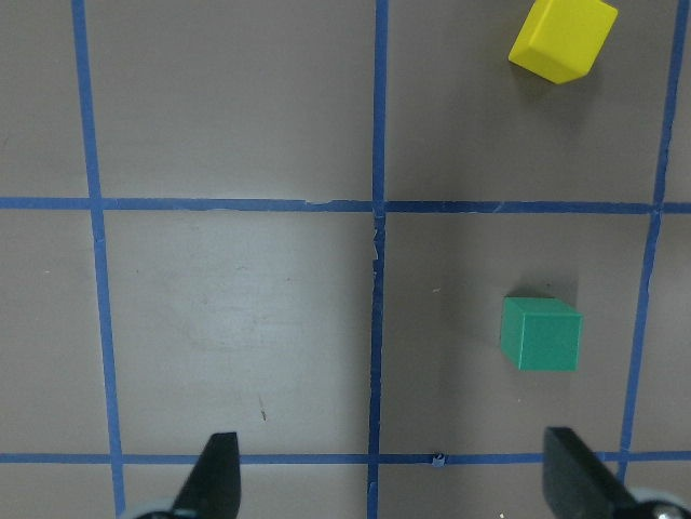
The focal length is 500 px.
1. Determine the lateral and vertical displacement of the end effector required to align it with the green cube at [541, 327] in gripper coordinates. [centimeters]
14.0 to the right, 2.2 down
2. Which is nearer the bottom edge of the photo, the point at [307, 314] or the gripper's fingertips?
the gripper's fingertips
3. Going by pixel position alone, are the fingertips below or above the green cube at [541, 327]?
below
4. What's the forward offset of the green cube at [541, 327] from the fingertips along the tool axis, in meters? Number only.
0.240
